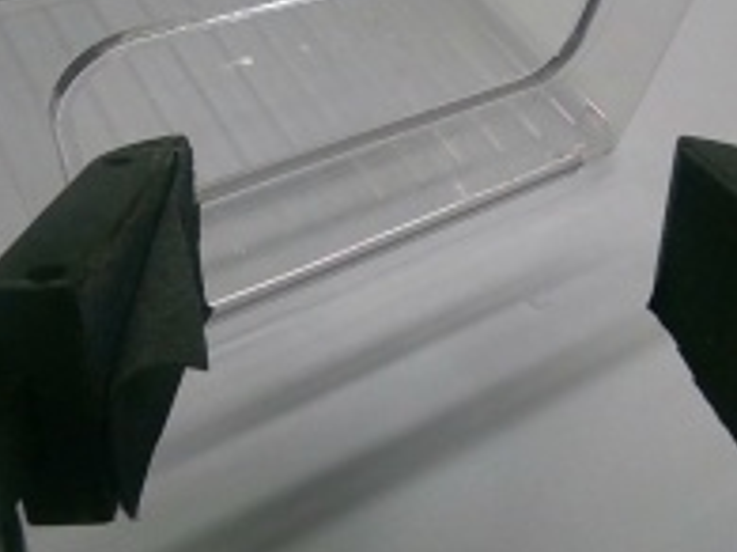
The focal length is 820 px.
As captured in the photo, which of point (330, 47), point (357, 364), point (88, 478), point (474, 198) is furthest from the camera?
point (330, 47)

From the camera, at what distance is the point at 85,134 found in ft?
0.566

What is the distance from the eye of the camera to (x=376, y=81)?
0.191 metres

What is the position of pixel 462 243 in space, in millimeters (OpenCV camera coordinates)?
(20, -7, 170)

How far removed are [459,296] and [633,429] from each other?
0.041 meters

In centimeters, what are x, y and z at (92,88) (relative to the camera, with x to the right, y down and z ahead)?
(-6.0, -4.1, 18.0)

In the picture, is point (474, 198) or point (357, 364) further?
point (474, 198)

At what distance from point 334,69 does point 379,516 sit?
10.4cm

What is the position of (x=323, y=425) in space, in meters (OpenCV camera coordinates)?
(-0.008, 0.026, 0.146)

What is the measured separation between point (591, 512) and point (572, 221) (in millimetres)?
64

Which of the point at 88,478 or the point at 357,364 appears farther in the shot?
the point at 357,364

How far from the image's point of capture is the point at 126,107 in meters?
0.177

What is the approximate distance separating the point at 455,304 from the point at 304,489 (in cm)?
4.7

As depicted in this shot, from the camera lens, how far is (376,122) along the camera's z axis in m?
0.184

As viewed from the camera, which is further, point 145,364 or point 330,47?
point 330,47

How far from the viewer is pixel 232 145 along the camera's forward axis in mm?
175

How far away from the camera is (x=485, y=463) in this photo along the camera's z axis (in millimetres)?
145

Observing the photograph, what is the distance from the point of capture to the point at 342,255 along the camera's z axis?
0.163 metres

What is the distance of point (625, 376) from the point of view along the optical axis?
15.8 cm

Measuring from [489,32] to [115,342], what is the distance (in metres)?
0.153

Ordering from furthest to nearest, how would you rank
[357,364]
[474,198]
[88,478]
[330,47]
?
[330,47] > [474,198] > [357,364] > [88,478]

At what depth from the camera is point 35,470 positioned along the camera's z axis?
7.8 centimetres

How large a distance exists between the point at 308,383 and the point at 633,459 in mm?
61
